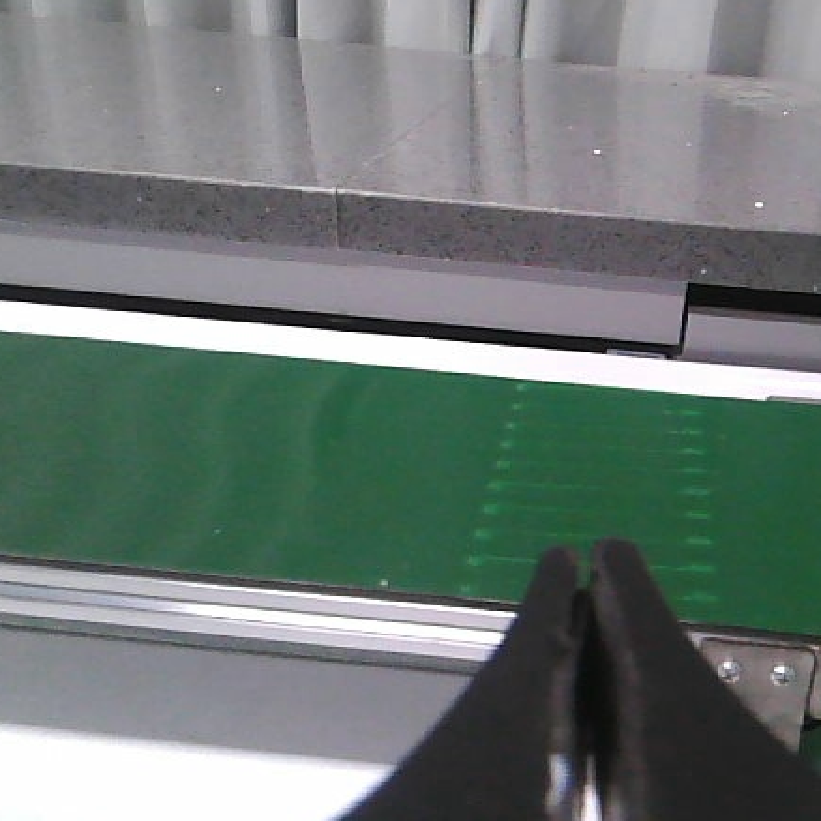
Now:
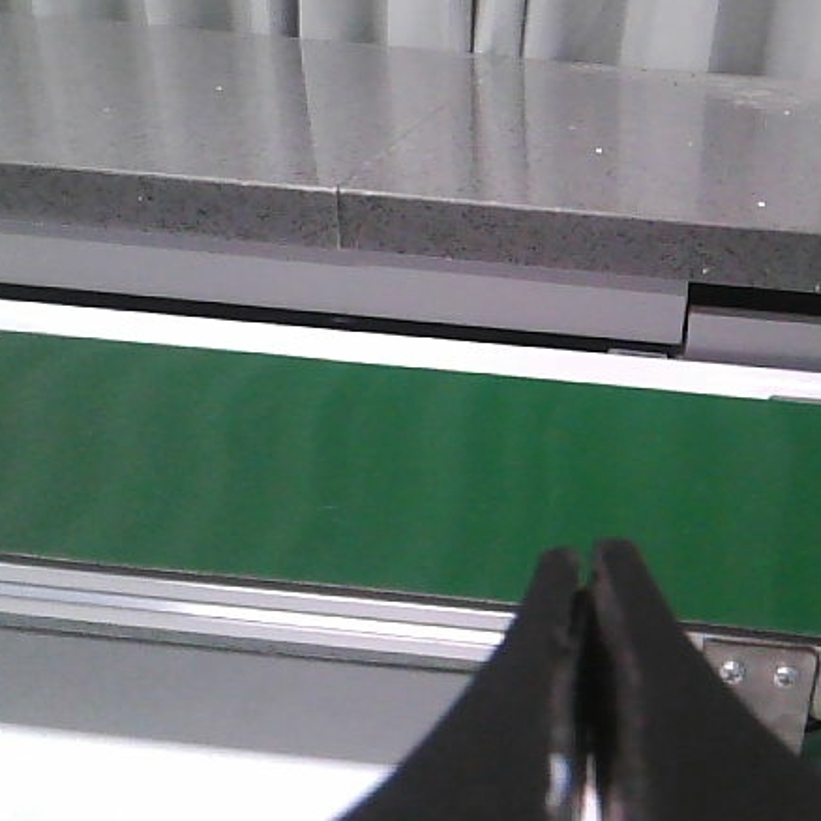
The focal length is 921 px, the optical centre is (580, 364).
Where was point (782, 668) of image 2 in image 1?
[780, 667]
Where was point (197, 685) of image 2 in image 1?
[197, 684]
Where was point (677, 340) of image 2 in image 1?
[675, 340]
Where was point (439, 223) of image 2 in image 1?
[438, 224]
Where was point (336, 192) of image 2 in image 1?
[334, 192]
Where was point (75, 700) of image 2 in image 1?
[75, 699]
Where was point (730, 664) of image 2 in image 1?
[727, 663]
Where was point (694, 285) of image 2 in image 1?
[692, 286]
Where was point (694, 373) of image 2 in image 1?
[692, 374]
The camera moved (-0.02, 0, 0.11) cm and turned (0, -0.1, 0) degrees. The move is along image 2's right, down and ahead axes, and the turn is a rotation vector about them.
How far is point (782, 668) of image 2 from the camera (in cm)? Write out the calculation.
In image 1: (780, 667)
Lens distortion: small
Without the rotation = (780, 667) rotated by (0, 0.1, 0) degrees = (782, 667)
Parallax in y = 667 − 668 = -1 px, too small to triangulate
Depth ≈ 27.5 cm
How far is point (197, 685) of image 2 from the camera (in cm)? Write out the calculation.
In image 1: (197, 684)
Lens distortion: small
Without the rotation = (197, 684) rotated by (0, 0.1, 0) degrees = (199, 684)
Parallax in x = 199 − 197 = 2 px, too small to triangulate
Depth ≈ 33.7 cm
